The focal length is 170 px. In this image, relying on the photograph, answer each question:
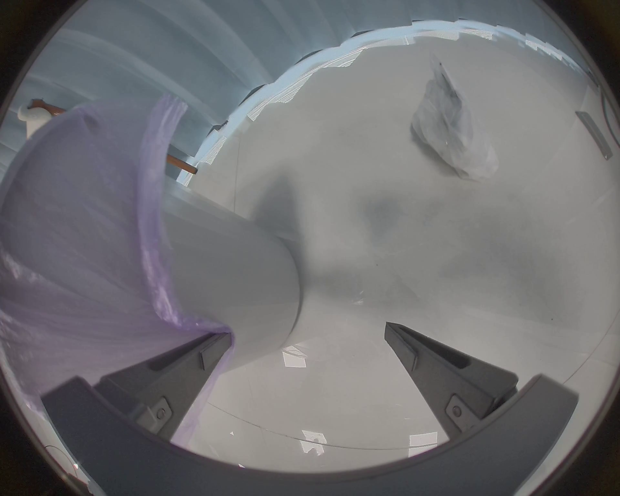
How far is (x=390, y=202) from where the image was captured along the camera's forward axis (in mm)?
168

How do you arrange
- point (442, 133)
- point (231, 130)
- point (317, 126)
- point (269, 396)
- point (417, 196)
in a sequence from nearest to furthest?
point (442, 133) < point (417, 196) < point (269, 396) < point (317, 126) < point (231, 130)

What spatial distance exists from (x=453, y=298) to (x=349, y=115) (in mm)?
290

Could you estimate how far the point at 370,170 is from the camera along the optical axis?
0.619 ft

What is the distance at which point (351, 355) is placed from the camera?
0.15 m

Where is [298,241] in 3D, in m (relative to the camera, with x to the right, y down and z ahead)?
(-0.014, -0.009, 0.217)

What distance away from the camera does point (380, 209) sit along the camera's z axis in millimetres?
173

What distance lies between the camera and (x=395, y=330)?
83 millimetres

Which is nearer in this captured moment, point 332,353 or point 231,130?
point 332,353

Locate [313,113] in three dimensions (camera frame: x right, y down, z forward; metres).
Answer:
(0.007, -0.262, 0.272)

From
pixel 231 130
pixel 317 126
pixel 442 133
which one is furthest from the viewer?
pixel 231 130

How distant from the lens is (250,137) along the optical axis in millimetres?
373

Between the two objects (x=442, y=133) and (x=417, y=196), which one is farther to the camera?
(x=417, y=196)

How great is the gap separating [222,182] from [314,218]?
0.30m

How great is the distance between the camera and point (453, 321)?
0.11 meters

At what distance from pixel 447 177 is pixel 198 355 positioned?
24.4cm

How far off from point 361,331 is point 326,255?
3.57 inches

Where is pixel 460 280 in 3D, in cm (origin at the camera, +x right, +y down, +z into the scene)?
(13.6, 2.9, 11.8)

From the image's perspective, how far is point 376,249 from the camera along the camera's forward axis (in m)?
0.17

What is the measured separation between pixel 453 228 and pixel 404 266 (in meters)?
0.06

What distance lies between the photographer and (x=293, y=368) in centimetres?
18.0

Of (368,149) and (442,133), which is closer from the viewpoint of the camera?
(442,133)

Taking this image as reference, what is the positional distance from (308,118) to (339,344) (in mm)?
369
